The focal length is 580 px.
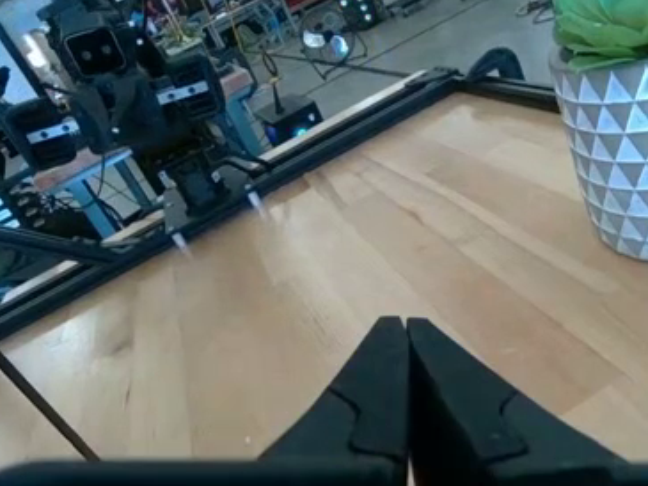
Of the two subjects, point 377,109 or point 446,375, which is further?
point 377,109

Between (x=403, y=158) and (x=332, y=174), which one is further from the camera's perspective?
(x=332, y=174)

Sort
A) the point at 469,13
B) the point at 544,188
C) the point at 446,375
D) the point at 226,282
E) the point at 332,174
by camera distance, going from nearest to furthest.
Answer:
the point at 446,375
the point at 544,188
the point at 226,282
the point at 332,174
the point at 469,13

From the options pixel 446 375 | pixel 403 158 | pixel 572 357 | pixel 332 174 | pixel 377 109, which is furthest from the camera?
pixel 377 109

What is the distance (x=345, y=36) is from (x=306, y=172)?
152.70 inches

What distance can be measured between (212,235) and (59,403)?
10.55 inches

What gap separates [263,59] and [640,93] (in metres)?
4.102

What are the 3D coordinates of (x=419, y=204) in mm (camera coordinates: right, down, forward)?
(91, -36, 541)

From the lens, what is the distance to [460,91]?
2.522 feet

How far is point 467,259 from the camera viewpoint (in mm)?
428

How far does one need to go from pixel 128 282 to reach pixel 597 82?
1.873 feet

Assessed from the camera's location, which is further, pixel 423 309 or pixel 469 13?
pixel 469 13

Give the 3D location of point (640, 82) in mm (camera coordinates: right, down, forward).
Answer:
(156, -79, 275)

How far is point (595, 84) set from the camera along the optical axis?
293 millimetres

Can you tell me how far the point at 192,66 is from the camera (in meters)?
0.556

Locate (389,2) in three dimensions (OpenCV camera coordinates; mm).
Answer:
(513, -1848, 4407)

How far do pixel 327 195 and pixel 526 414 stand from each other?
0.600 m

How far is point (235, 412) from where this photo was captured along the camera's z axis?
39.8 centimetres

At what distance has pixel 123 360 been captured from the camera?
53.5cm

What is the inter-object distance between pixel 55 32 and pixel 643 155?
51.8cm

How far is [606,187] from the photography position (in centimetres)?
32.8

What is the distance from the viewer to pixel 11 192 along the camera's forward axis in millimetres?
1989

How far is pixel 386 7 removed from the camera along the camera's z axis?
4405 mm
